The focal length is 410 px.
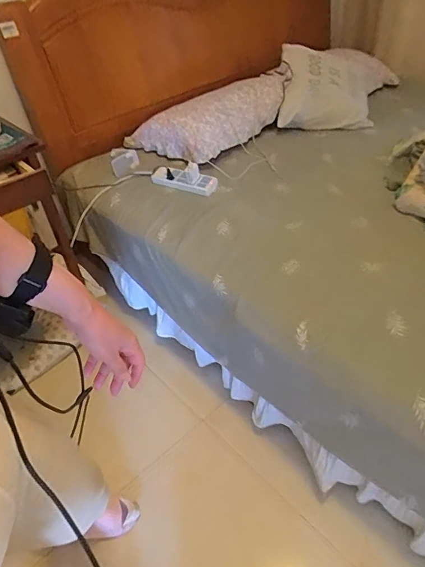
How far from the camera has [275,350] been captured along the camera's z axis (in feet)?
3.23

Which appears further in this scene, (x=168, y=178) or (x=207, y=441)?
(x=168, y=178)

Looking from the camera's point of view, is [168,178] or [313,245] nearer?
[313,245]

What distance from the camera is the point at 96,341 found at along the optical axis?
494mm

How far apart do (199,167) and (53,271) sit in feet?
3.43

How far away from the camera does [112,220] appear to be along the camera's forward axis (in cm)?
139.1

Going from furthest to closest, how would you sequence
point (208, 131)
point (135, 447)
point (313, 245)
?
point (208, 131), point (135, 447), point (313, 245)

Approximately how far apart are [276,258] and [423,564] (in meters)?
0.80

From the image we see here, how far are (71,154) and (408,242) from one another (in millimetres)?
1209

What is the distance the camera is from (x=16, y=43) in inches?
51.50

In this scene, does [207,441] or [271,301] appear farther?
[207,441]

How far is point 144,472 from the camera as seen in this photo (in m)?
1.24

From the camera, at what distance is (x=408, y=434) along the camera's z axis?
2.455 ft

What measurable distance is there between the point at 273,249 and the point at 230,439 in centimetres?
59.6

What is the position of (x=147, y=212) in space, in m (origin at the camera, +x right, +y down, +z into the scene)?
(-0.219, -0.239, 1.392)

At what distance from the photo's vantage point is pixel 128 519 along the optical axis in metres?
1.05

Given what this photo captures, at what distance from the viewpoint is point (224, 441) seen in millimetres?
1251

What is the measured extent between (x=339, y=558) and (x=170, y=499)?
18.98 inches

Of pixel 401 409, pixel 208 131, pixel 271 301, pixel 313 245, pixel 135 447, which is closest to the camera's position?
pixel 401 409

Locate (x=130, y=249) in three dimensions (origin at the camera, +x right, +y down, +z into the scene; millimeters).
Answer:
(-265, -111, 1335)

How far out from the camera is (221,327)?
3.593ft

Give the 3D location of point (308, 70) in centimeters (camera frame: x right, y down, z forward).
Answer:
(37.0, -81.7, 157.5)

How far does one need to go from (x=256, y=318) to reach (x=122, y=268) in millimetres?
663
